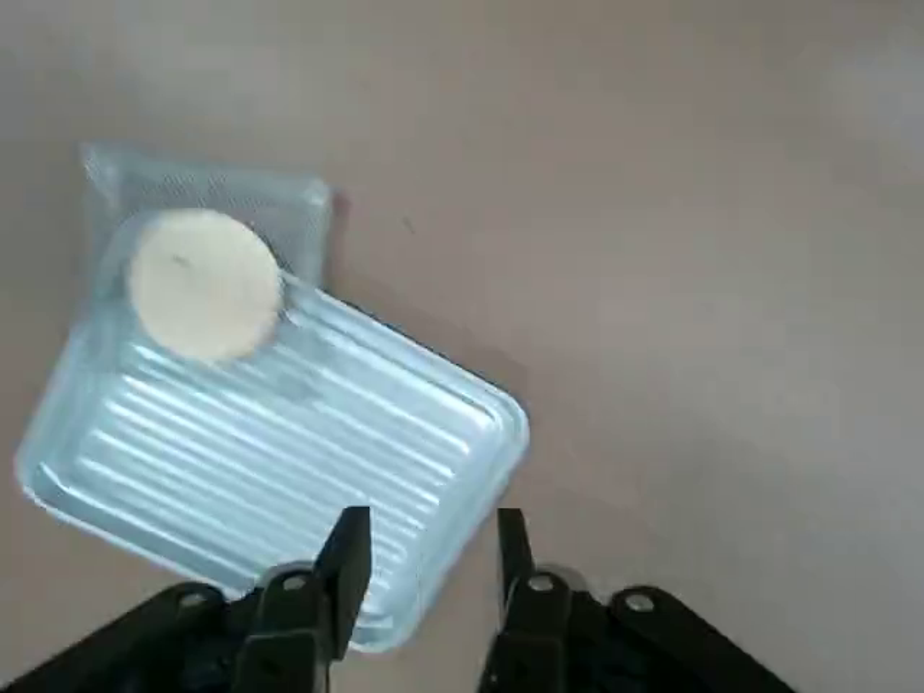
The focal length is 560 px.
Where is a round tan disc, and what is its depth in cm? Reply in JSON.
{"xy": [204, 275], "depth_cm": 31.1}
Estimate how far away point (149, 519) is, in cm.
34.9
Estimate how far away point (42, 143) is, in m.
0.303
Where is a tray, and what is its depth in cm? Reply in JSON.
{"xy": [212, 472], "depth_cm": 34.6}
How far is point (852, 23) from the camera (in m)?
0.314
